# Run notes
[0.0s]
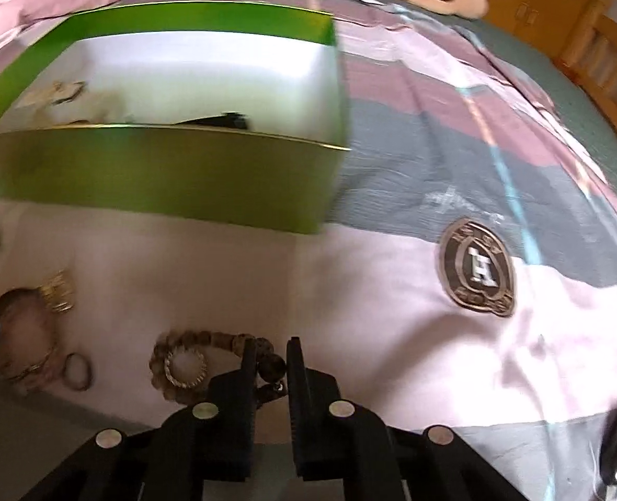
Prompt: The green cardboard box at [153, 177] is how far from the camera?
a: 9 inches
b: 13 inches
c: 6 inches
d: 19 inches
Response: c

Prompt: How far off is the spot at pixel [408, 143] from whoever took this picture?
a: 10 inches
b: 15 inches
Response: a

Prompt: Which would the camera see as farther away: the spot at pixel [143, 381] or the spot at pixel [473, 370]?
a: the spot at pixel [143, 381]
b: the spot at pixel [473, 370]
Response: b

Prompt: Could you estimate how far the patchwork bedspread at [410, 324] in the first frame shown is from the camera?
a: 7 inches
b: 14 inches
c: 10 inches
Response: a

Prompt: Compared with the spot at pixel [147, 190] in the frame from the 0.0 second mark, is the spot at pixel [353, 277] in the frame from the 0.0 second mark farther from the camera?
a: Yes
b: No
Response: a

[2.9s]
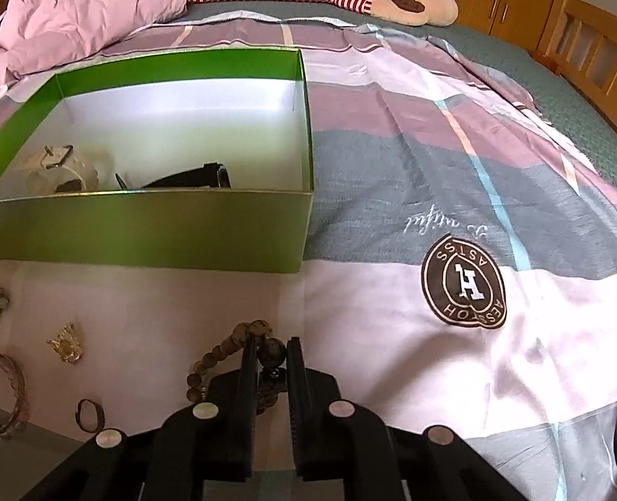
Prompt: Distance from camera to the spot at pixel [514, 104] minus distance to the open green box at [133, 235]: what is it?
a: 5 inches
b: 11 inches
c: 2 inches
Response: b

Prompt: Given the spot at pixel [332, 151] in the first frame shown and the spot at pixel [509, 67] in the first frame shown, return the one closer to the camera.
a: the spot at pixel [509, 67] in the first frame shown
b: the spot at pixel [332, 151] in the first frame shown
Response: b

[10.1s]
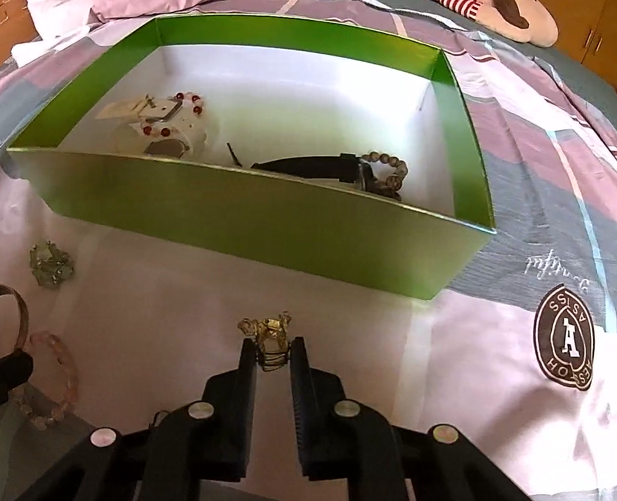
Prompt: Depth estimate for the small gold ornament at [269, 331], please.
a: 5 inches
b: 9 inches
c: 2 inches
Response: a

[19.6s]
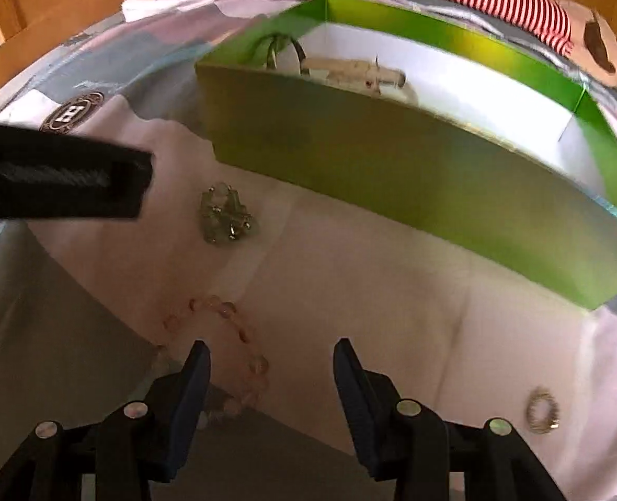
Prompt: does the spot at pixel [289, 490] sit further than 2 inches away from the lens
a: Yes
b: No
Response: a

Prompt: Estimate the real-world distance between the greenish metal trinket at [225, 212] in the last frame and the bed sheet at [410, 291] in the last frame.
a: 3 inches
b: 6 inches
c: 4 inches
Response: c

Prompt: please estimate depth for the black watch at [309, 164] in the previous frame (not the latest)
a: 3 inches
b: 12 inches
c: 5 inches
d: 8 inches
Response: d

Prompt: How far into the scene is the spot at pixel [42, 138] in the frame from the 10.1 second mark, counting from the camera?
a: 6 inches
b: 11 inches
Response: a

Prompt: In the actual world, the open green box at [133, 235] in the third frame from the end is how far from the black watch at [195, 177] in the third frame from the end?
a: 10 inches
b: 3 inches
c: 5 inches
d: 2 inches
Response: b

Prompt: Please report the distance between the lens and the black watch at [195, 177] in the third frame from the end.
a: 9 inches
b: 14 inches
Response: a

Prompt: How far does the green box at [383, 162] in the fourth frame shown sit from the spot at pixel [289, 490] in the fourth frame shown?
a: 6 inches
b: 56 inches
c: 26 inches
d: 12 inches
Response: a

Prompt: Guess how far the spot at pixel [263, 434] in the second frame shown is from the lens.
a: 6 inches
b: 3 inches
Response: a

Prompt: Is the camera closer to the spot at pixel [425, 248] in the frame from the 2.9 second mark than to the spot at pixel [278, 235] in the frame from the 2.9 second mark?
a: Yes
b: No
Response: b

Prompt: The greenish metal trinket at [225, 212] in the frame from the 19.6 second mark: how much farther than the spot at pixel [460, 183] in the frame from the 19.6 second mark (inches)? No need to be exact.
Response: 1 inch

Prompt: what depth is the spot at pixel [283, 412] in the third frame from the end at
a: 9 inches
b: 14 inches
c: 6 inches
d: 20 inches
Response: c

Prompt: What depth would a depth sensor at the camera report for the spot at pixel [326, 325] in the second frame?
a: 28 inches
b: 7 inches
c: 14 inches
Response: b

